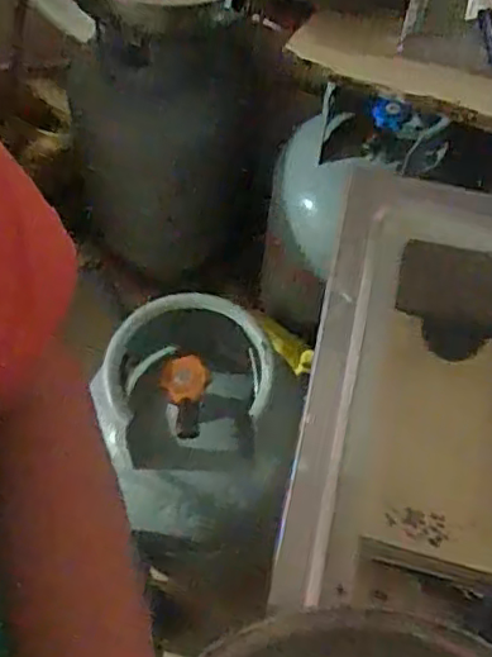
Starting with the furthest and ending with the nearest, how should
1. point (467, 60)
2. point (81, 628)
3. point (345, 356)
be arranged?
point (467, 60) > point (345, 356) > point (81, 628)

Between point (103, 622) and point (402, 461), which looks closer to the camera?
point (103, 622)

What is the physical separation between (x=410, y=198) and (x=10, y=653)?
59.3 centimetres

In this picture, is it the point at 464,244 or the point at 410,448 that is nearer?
the point at 464,244

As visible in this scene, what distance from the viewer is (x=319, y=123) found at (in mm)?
1065

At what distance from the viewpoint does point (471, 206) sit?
79.1 centimetres

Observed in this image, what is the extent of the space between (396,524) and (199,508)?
23.5cm

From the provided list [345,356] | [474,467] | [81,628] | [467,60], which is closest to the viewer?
[81,628]

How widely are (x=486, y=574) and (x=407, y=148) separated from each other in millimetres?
579

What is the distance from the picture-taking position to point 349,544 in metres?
0.801

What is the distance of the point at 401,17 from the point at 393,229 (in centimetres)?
36.2

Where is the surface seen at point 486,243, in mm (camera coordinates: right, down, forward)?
(257, -91, 764)

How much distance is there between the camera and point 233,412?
2.940ft

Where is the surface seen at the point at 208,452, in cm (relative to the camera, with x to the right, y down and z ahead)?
(-4.6, 15.0, 88.5)

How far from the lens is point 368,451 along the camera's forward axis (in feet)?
2.766

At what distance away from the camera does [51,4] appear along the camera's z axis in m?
1.432

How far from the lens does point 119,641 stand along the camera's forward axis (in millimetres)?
360

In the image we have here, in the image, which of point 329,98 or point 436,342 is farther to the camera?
point 329,98

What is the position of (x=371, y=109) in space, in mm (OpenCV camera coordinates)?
(176, -307, 996)

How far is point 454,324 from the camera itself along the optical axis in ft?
2.931

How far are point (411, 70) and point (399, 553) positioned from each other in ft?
2.003

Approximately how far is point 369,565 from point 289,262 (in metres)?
0.598

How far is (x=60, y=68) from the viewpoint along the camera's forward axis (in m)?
1.482
